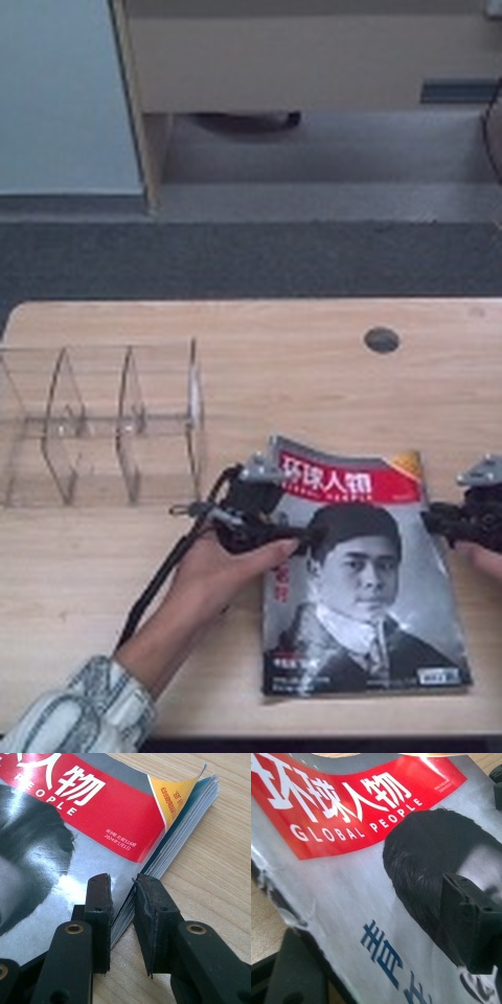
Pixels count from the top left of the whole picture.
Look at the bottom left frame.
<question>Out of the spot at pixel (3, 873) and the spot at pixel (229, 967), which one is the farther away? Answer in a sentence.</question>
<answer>The spot at pixel (3, 873) is further away.</answer>
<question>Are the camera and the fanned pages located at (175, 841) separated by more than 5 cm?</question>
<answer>yes</answer>
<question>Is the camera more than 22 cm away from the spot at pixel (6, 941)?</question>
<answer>no</answer>
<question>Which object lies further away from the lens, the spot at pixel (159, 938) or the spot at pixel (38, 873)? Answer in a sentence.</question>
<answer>My answer is the spot at pixel (38, 873).</answer>
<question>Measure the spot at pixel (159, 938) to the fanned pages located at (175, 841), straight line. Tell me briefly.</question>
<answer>About 6.2 cm apart.</answer>
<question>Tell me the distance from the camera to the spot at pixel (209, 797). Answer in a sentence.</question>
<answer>I'd estimate 14.1 cm.</answer>
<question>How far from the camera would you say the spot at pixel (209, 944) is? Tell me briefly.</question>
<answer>6.4 cm, roughly.</answer>
